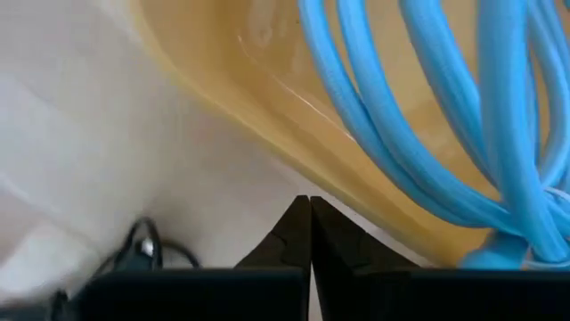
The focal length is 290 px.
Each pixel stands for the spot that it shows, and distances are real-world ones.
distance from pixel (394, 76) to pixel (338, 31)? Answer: The distance of pixel (394, 76) from pixel (338, 31) is about 36 millimetres.
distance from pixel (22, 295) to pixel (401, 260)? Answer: The distance of pixel (22, 295) from pixel (401, 260) is about 191 millimetres.
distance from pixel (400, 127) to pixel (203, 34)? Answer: The distance of pixel (400, 127) from pixel (203, 34) is about 95 millimetres.
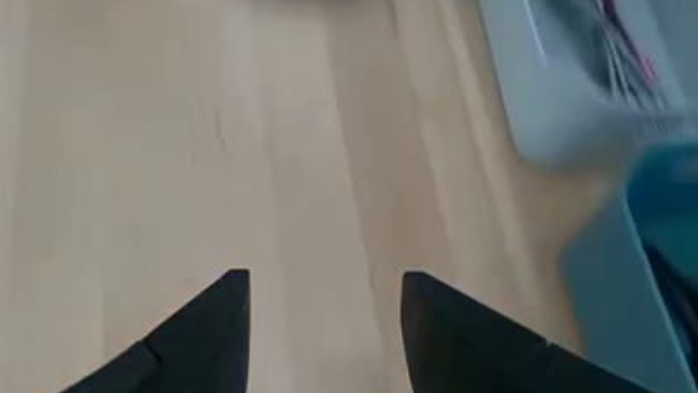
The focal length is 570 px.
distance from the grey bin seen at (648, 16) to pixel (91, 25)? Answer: The distance of the grey bin seen at (648, 16) from pixel (91, 25) is about 380 millimetres.
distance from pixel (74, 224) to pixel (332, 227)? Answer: The distance of pixel (74, 224) from pixel (332, 227) is about 140 millimetres.
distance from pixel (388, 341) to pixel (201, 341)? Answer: The distance of pixel (388, 341) from pixel (201, 341) is about 233 millimetres.
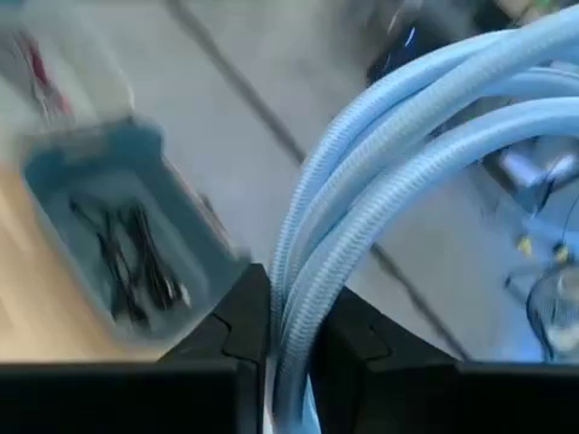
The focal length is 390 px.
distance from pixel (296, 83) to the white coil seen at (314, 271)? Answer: The distance of pixel (296, 83) from the white coil seen at (314, 271) is about 2331 millimetres.
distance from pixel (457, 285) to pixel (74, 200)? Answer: The distance of pixel (457, 285) from pixel (74, 200) is about 2075 millimetres.
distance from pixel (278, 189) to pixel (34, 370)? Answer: The distance of pixel (278, 189) from pixel (34, 370) is about 1748 millimetres.
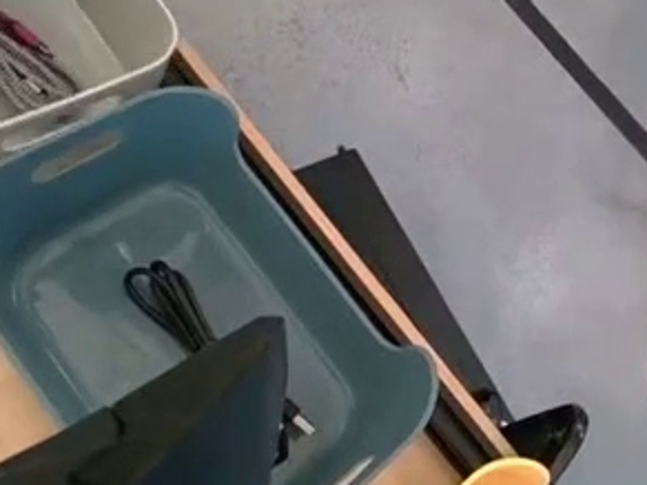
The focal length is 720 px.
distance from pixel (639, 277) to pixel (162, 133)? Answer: The distance of pixel (639, 277) from pixel (162, 133) is about 1430 millimetres.
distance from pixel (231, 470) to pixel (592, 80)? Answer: The distance of pixel (231, 470) from pixel (592, 80) is about 1855 millimetres.
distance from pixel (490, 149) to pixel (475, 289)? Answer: The distance of pixel (490, 149) from pixel (475, 289) is about 342 millimetres.
